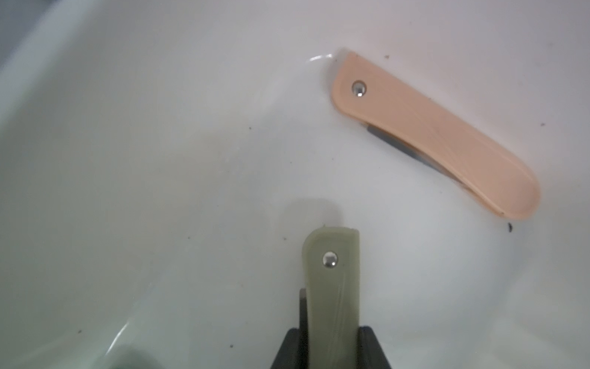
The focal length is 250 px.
> Please tell me the depth of the surface at [224, 348] as seen from the camera.
A. 10 centimeters
B. 4 centimeters
C. 6 centimeters
A
> Please tell me the depth of the surface at [550, 51] as seen from the camera.
A. 10 centimeters
B. 2 centimeters
C. 5 centimeters
A
> Please tell me the depth of the surface at [325, 282] as seen from the camera.
A. 4 centimeters
B. 8 centimeters
C. 1 centimeter
D. 2 centimeters
B
> Please tell me the depth of the surface at [430, 358] as seen from the camera.
A. 6 centimeters
B. 16 centimeters
C. 10 centimeters
C
